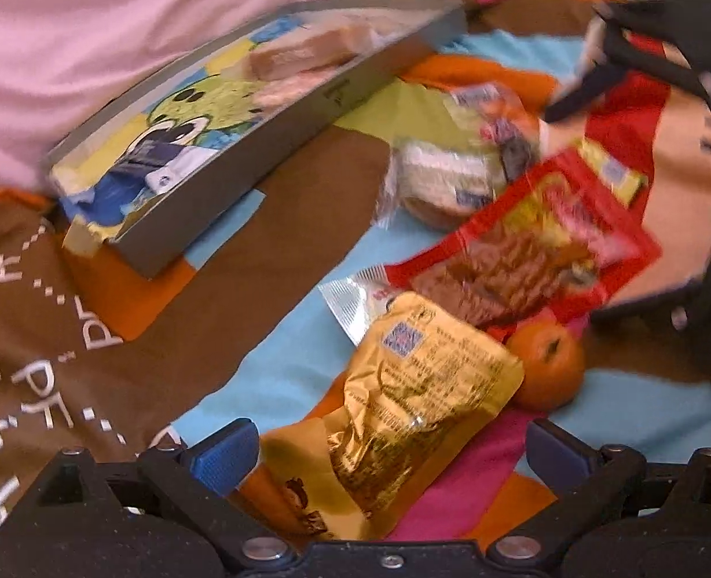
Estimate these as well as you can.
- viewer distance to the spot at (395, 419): 15.0cm
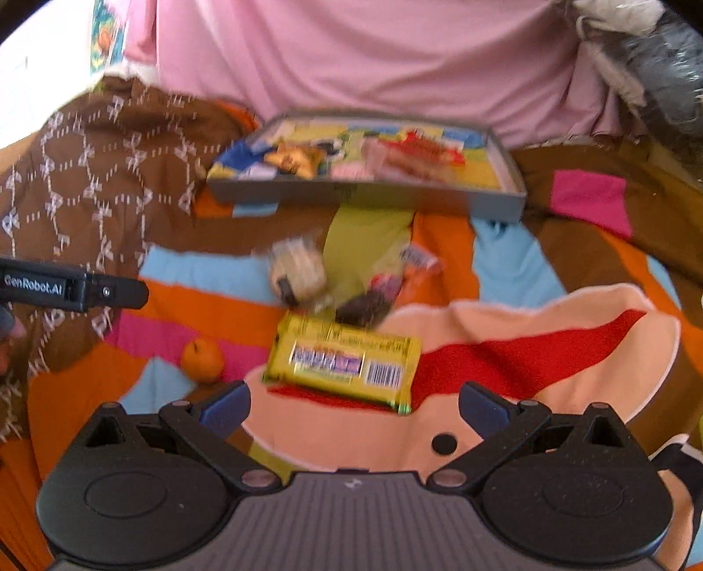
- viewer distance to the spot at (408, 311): 25.3cm
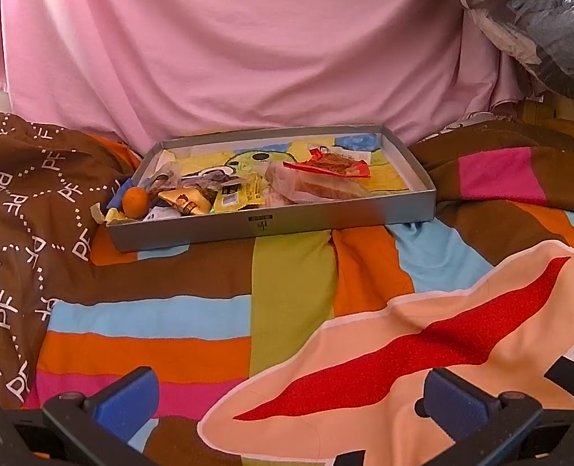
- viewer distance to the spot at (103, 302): 36.6cm
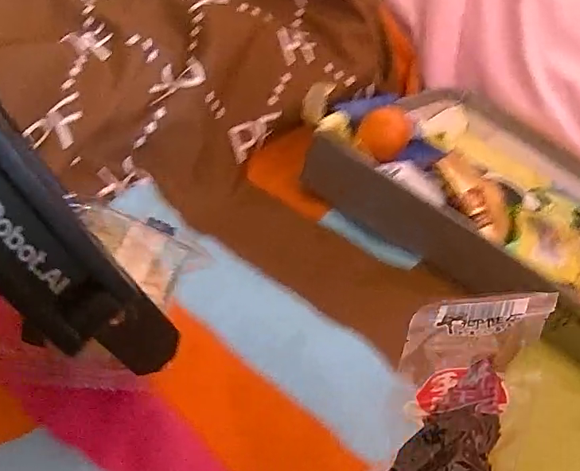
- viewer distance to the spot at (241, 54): 34.5cm
